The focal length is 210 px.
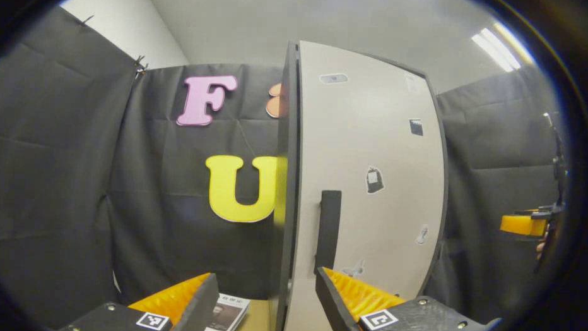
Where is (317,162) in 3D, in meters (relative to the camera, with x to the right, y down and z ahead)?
(0.042, -0.007, 0.365)

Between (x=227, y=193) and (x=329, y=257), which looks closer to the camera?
(x=329, y=257)

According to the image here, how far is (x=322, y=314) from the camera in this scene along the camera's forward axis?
31.7 cm

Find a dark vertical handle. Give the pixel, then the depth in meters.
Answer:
(329, 231), 0.326 meters

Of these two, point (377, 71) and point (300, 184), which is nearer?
point (300, 184)

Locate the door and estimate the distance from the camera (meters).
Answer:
(368,199), 0.368 meters

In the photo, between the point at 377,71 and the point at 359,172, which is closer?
the point at 359,172

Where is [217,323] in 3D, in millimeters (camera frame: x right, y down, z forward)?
(-220, 571, 414)

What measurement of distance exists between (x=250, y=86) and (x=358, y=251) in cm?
96.9

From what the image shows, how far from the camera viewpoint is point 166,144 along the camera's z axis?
0.81 meters

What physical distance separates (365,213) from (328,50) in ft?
1.38

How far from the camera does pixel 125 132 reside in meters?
0.72

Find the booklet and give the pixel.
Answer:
(228,318)

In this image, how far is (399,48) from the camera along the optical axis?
1.52m

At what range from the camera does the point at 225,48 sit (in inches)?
76.89

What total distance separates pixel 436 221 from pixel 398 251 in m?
0.13

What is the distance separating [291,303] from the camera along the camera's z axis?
0.31 m

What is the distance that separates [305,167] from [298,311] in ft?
1.11

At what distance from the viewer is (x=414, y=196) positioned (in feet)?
1.26

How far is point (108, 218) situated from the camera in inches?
23.79
